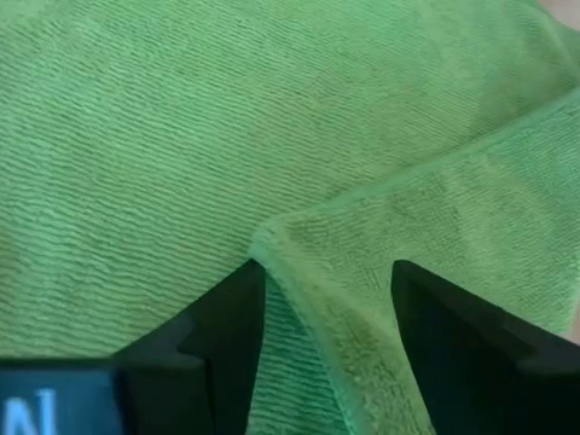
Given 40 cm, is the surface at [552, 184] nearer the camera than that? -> Yes
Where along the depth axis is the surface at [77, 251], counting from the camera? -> 10.6 cm
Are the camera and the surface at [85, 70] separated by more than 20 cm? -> No
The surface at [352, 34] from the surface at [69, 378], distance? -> 17.4 cm
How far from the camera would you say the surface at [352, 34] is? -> 17.3 cm
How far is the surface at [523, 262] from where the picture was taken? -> 15.8 cm
